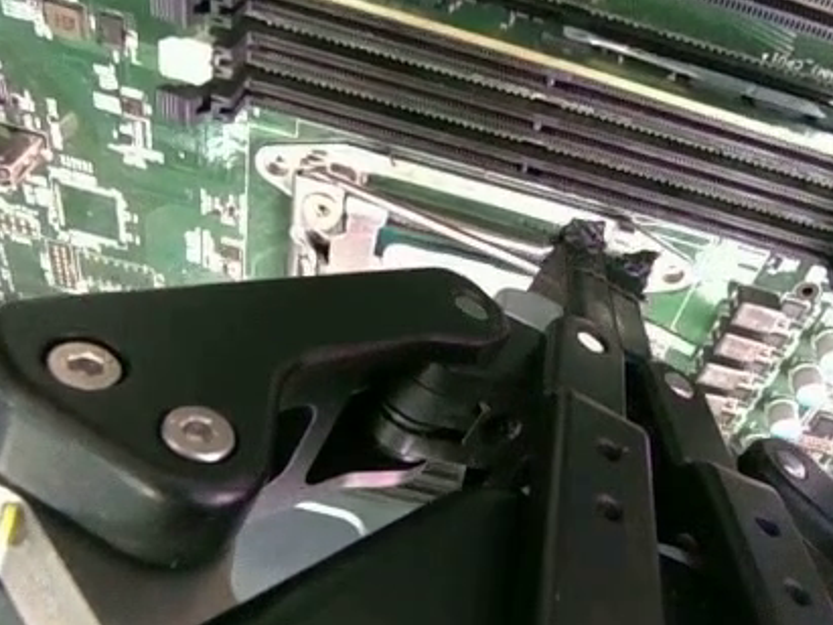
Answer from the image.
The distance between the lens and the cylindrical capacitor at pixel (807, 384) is 20 cm.
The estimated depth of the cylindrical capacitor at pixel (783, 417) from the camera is 21 cm.
